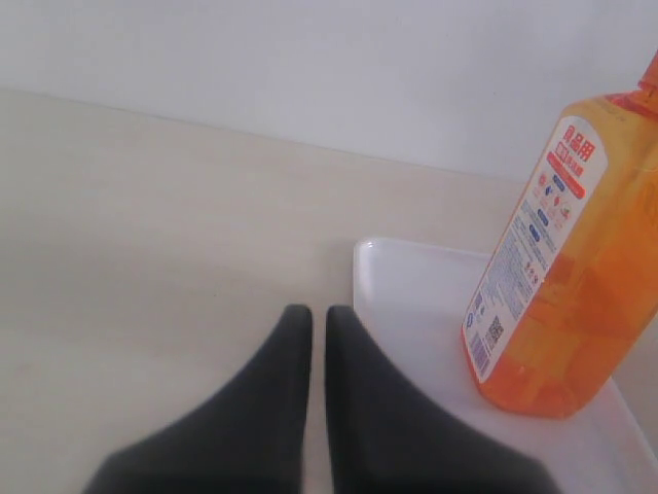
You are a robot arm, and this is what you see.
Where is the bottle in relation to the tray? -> The bottle is standing in the tray.
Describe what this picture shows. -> A pale tabletop holds a white tray with an orange bottle bearing a printed white label, while two dark, blurry gripper fingers reach in from the bottom edge.
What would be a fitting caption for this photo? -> An orange bottle stands in a white tray in front of a gripper's dark fingers.
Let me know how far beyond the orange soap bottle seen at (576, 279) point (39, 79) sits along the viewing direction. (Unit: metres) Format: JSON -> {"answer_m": 0.36}
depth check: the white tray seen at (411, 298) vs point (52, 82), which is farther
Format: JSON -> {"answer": "point (52, 82)"}
